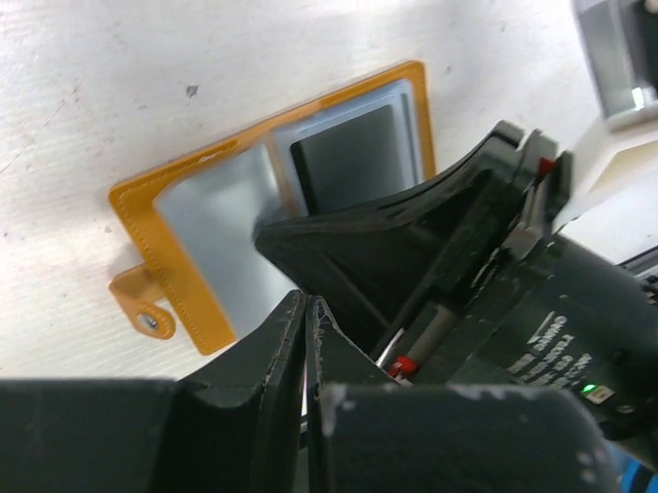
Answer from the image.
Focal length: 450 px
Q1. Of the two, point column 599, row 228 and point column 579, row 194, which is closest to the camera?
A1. Between point column 599, row 228 and point column 579, row 194, the one that comes first in depth is point column 579, row 194.

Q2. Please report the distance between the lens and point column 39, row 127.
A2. From the viewpoint of this photo, point column 39, row 127 is 16.2 centimetres away.

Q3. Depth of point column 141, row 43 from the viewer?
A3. The range from the camera to point column 141, row 43 is 16.5 centimetres.

